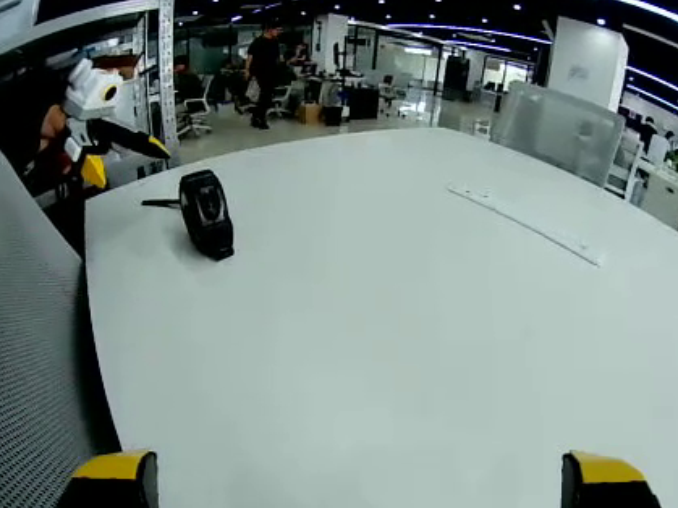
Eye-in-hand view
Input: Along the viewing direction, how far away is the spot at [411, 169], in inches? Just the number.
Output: 27.5
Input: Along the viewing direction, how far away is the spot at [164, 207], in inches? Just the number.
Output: 20.0
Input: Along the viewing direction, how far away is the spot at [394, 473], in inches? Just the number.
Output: 7.0
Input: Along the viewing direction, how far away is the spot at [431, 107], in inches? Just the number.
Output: 200.2
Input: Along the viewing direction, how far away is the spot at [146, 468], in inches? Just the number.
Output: 3.2
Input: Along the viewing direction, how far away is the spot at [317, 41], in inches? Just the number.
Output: 214.9
